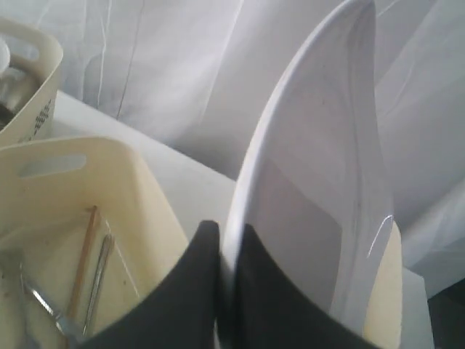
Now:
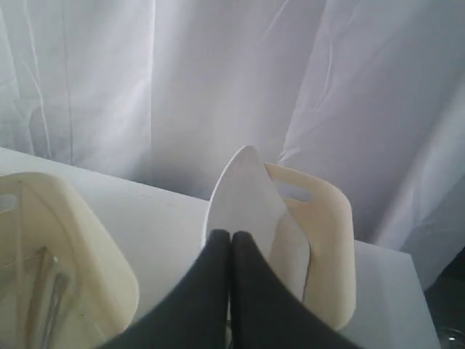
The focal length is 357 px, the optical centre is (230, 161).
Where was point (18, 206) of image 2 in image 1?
[84, 166]
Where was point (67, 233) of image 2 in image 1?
[124, 200]
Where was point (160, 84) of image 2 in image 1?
[232, 64]
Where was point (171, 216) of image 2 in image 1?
[210, 194]
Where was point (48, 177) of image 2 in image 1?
[120, 145]
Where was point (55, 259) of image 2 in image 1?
[106, 222]
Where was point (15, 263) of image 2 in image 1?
[69, 217]
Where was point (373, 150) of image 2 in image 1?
[422, 176]
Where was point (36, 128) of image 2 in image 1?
[91, 74]
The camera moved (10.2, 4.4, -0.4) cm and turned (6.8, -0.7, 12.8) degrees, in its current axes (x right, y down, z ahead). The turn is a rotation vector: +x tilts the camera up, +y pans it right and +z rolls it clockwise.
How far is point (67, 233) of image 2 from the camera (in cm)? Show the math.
Match in image 1: (124, 200)
Lens distortion: small
With the camera's turn undone = (124, 200) rotated by (-6.8, 0.7, -12.8) degrees = (142, 266)
Disparity in x = 142 - 67 = 75 px
Pixels from centre = 142 - 230 = -88 px
Depth = (focal length * move right - pixels from centre * move ahead) / disparity = (357 * 10.2 - (-88) * (-0.4)) / 75 = (3641.4 - 35.2) / 75 = 3606.2 / 75 = 48.1 cm
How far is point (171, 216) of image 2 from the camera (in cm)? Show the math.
Match in image 1: (210, 194)
Lens distortion: small
With the camera's turn undone = (210, 194) rotated by (-6.8, 0.7, -12.8) degrees = (227, 240)
Disparity in x = 227 - 171 = 56 px
Pixels from centre = 227 - 230 = -3 px
Depth = (focal length * move right - pixels from centre * move ahead) / disparity = (357 * 10.2 - (-3) * (-0.4)) / 56 = (3641.4 - 1.2) / 56 = 3640.2 / 56 = 65.0 cm
